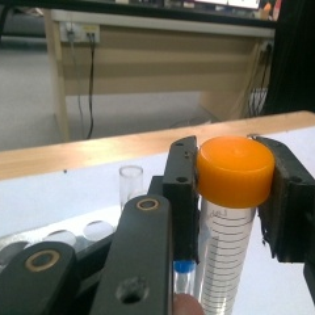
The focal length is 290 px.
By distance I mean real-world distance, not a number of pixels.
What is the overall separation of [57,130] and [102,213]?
1837mm

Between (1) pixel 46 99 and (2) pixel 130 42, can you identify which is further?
(1) pixel 46 99

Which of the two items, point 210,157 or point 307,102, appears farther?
point 307,102

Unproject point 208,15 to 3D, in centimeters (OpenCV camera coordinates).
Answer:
(23.6, -66.3, 130.1)

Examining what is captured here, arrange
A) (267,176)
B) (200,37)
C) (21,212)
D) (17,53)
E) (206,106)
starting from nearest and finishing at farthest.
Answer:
(267,176), (21,212), (200,37), (206,106), (17,53)

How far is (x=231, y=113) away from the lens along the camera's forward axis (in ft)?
6.63

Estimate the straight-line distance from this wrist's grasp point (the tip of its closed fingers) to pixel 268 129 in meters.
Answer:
0.51

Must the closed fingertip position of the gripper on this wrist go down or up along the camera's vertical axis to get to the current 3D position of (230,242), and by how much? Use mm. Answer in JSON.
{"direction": "down", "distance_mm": 22}

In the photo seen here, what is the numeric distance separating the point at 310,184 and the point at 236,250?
0.04 m

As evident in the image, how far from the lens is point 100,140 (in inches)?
19.06

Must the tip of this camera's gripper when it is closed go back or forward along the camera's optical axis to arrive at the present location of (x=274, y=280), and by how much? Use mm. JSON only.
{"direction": "forward", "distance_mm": 136}

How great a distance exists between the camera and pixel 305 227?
7.6cm

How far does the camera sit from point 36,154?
1.444 ft

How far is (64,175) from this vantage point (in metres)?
0.37

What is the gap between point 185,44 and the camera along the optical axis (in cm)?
159.9

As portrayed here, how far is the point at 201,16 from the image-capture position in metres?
1.30

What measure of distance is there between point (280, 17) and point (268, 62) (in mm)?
425

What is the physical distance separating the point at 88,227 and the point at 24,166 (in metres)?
0.26

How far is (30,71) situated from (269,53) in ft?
7.50

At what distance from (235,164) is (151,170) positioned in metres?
0.30

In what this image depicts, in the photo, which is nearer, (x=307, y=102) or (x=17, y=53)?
(x=307, y=102)

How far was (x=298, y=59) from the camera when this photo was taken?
1.32 meters

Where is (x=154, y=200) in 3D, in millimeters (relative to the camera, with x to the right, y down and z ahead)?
(-1, 11, 76)

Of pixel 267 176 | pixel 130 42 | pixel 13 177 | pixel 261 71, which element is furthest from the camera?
pixel 261 71

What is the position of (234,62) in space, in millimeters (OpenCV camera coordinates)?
(489, -606, 1760)

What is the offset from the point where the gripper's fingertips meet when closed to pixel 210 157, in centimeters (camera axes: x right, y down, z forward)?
(-0.8, -0.8, -2.0)

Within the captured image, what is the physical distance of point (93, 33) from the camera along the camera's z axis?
1.42 metres
